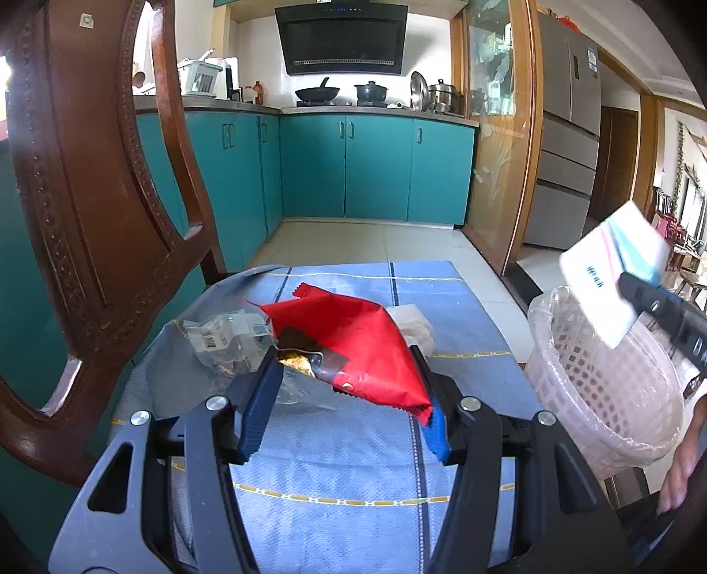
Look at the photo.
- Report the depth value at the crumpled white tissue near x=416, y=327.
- 239 mm.
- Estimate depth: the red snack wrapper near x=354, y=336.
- 105 mm.
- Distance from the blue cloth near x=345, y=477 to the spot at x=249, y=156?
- 1293 mm.
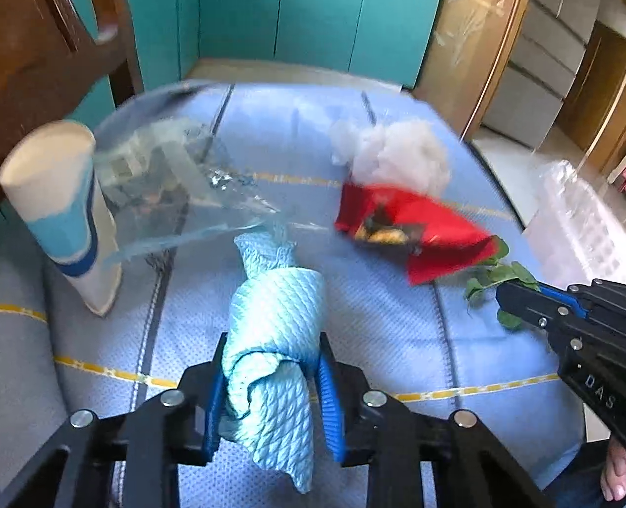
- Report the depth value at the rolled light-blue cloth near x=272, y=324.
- 99 mm.
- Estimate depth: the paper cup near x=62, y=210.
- 98 mm.
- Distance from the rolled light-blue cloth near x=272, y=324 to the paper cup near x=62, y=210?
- 104 mm.
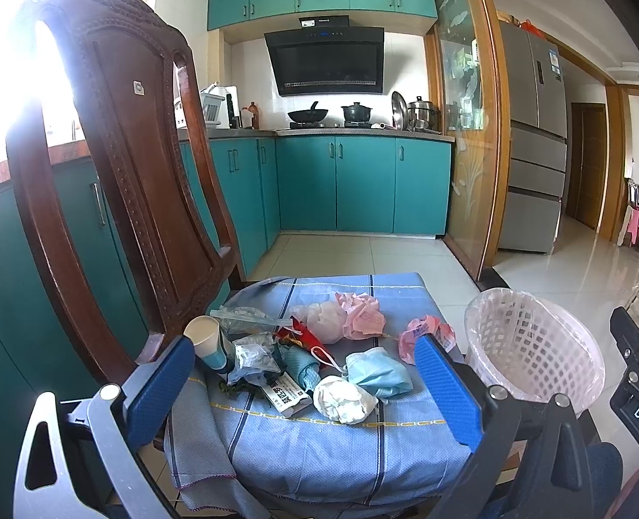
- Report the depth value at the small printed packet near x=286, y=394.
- 292 mm.
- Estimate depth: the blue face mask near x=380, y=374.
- 292 mm.
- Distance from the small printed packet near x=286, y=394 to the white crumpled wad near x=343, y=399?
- 72 mm.
